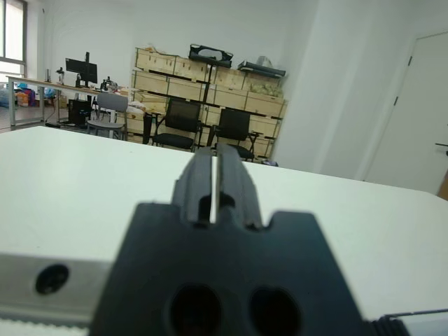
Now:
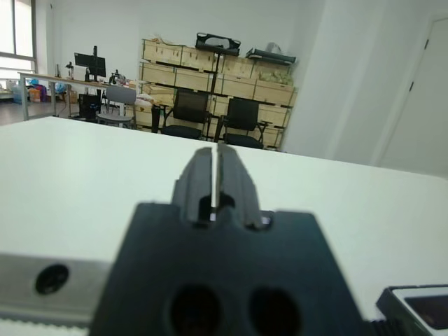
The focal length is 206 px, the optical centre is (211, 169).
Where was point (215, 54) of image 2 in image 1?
[208, 66]
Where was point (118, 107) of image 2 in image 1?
[109, 113]
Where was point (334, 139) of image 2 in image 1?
[323, 151]
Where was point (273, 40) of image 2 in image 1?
[264, 53]
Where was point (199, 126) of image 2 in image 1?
[191, 135]
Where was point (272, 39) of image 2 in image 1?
[263, 53]
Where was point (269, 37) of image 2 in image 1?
[260, 50]
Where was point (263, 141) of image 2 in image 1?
[254, 151]
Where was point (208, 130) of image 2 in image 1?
[200, 139]
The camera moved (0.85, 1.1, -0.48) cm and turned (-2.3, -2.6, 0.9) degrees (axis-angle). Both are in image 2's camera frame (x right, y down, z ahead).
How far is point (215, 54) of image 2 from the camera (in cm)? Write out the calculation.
In image 1: (208, 66)
Lens distortion: small
Corrected for the turn = (208, 66) rotated by (2.3, 2.6, -0.9) degrees = (216, 55)
Shift in x = 216 - 215 = 1 px, too small to triangulate
Depth ≈ 258.2 cm
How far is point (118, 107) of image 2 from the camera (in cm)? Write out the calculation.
In image 1: (109, 113)
Lens distortion: small
Corrected for the turn = (109, 113) rotated by (2.3, 2.6, -0.9) degrees = (118, 107)
Shift in x = 118 - 118 = 0 px, too small to triangulate
Depth ≈ 272.7 cm
